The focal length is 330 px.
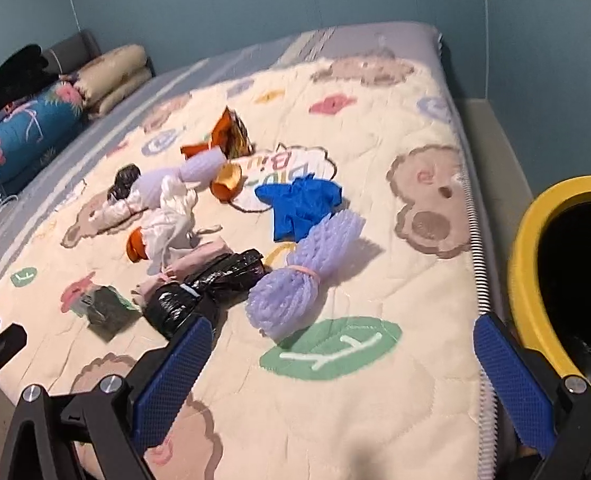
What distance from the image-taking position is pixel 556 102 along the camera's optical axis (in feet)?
2.048

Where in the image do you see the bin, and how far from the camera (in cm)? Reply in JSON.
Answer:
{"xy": [523, 250], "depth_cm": 20.8}

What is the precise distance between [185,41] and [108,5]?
78.6 cm

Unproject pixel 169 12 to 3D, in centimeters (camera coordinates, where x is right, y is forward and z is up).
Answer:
(-86.3, 156.9, 139.1)

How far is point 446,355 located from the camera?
0.201 metres

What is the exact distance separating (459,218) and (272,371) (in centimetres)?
22.4

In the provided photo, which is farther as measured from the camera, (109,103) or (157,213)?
(109,103)

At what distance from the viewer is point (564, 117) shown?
589 millimetres

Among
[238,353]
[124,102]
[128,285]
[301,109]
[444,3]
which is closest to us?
[238,353]

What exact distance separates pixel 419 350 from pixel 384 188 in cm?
19.4

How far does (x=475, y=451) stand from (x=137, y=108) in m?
1.609

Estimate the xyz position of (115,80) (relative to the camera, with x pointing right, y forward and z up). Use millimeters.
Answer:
(-1116, 1554, 908)

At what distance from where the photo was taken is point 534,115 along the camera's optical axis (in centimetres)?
81.2

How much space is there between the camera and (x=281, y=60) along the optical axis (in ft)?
3.691

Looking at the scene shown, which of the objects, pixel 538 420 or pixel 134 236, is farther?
pixel 134 236

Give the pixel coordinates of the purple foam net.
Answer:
(306, 271)

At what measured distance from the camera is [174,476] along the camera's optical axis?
184 millimetres

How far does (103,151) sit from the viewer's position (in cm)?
97.1

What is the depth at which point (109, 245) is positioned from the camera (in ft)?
1.516
